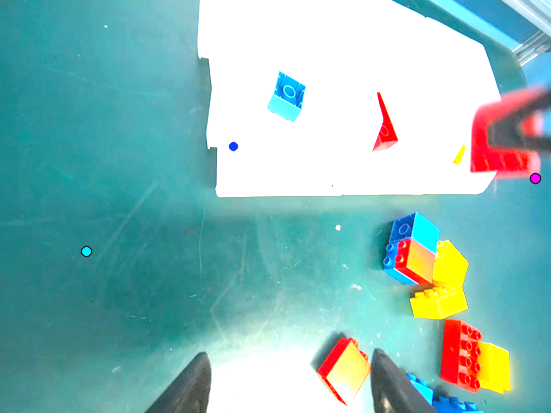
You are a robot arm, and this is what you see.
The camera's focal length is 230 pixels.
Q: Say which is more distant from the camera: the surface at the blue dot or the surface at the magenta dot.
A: surface at the magenta dot
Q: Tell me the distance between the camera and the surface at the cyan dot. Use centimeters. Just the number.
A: 16.6
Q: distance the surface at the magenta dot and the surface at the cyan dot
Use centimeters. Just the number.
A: 70.4
